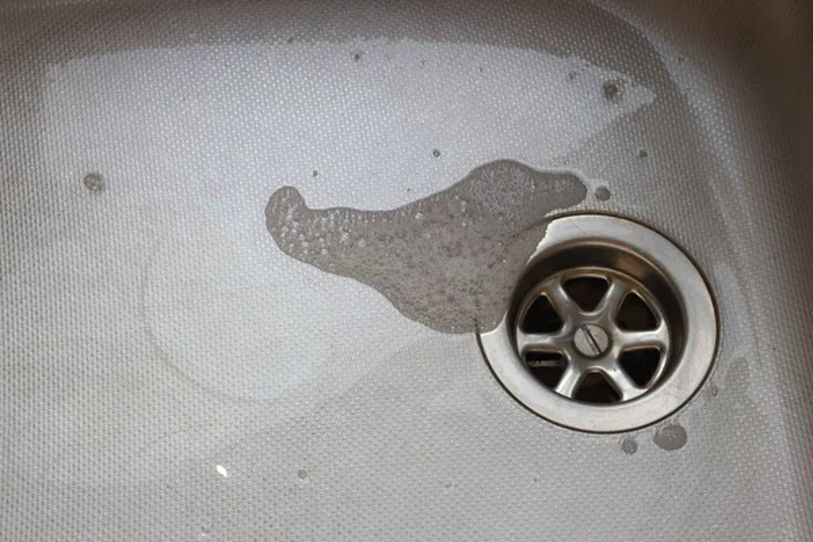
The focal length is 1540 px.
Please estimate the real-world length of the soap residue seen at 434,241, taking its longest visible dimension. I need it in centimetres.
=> 9.2 cm end to end.
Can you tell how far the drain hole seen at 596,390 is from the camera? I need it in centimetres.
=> Somewhere near 46.6 cm.
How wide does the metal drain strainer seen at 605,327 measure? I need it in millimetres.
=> Just about 68 mm.
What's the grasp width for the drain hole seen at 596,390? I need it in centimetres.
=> About 1.3 cm.
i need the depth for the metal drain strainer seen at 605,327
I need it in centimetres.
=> The camera is 46.5 cm from the metal drain strainer seen at 605,327.
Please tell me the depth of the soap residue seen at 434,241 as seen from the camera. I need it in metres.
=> It's about 0.461 m away.
